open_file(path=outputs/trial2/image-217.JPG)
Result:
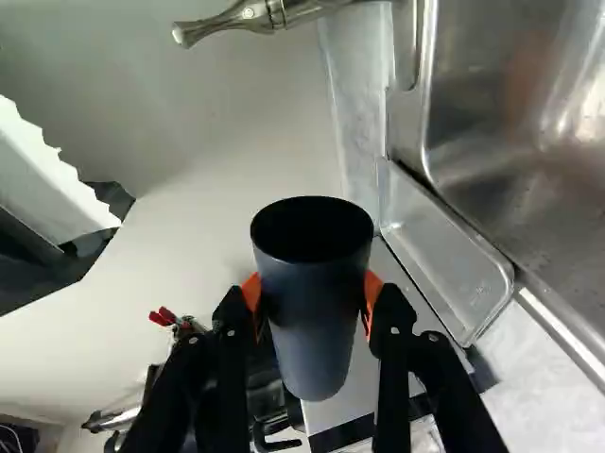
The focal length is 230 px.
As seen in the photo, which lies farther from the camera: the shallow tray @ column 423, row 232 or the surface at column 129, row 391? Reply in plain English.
Probably the surface at column 129, row 391.
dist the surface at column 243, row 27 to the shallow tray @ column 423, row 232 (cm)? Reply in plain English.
Straight line: 42.2 centimetres.
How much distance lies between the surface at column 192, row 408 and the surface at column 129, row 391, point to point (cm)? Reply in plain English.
~135.2 centimetres
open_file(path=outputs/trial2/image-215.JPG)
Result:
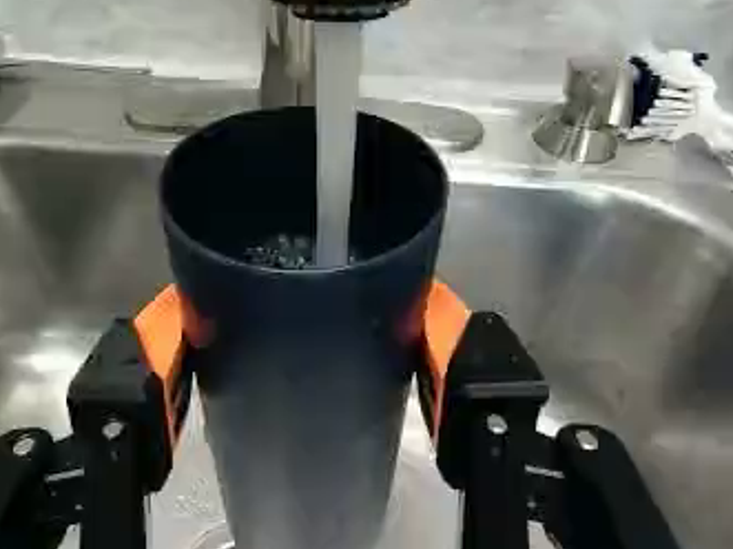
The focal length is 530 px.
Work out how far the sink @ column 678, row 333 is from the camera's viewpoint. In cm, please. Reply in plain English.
That's 36.6 centimetres.
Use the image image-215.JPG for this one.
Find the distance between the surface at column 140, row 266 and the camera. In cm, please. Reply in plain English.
Estimated at 40.6 centimetres.
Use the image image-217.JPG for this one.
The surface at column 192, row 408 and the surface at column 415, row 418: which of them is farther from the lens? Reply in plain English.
The surface at column 415, row 418.
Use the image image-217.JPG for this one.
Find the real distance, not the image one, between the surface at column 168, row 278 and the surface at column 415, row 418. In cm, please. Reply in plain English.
About 64.2 centimetres apart.
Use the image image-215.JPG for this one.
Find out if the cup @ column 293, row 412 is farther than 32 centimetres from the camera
no
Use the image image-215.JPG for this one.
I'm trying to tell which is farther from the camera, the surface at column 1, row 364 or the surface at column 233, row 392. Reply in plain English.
It's the surface at column 1, row 364.
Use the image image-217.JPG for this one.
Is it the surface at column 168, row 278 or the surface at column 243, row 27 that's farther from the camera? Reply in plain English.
I'd go with the surface at column 168, row 278.
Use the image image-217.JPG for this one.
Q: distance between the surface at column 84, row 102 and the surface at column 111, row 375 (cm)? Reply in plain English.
About 105.2 centimetres apart.
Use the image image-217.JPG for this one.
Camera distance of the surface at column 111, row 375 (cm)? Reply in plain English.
It's roughly 88.5 centimetres from the lens.
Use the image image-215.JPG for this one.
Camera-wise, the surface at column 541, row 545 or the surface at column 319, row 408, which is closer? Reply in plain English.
The surface at column 319, row 408 is closer.
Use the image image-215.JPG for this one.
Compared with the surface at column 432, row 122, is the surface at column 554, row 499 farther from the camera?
no
